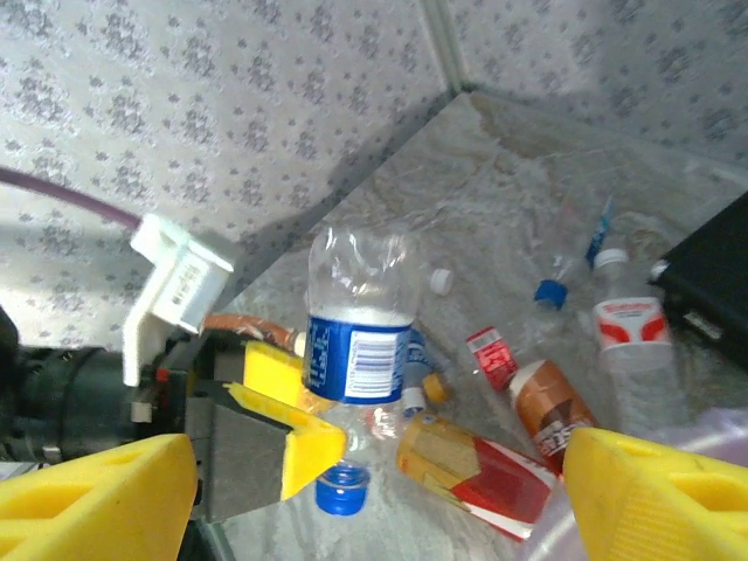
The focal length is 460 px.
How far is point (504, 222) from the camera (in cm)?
60.9
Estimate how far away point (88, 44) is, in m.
0.51
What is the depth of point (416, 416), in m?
0.45
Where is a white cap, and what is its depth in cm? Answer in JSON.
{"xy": [442, 277], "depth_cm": 55.9}
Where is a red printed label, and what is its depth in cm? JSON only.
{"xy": [486, 345], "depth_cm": 45.3}
